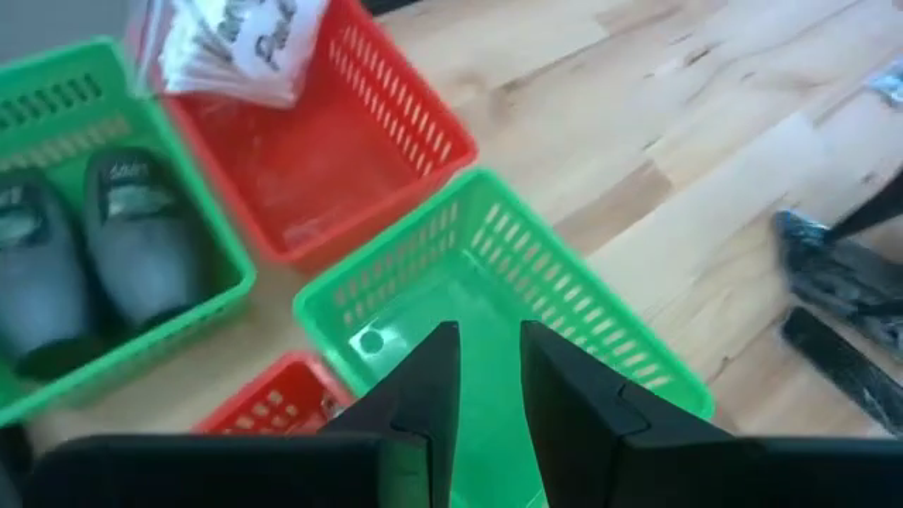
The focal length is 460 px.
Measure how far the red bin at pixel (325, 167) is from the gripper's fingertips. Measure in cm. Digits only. 19.9
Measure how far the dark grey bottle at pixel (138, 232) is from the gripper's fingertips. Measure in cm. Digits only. 17.8
